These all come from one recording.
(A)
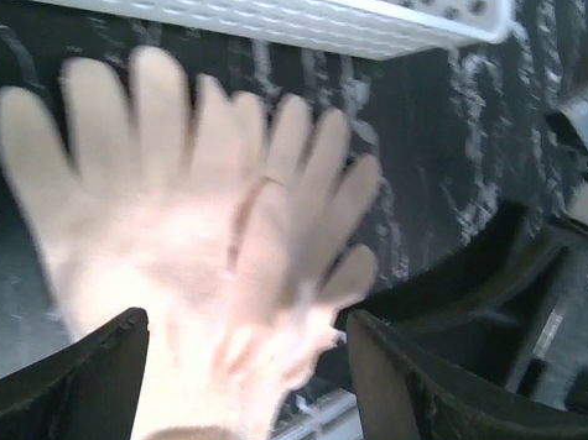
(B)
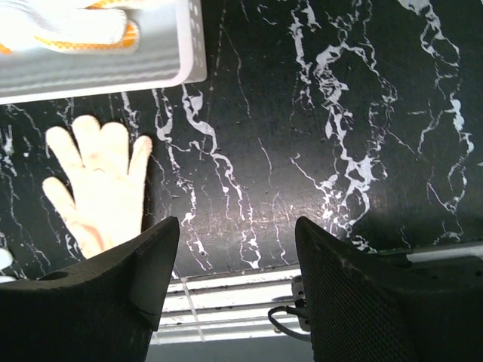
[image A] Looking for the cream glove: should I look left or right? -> Left
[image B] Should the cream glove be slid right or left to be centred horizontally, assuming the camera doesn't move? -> Right
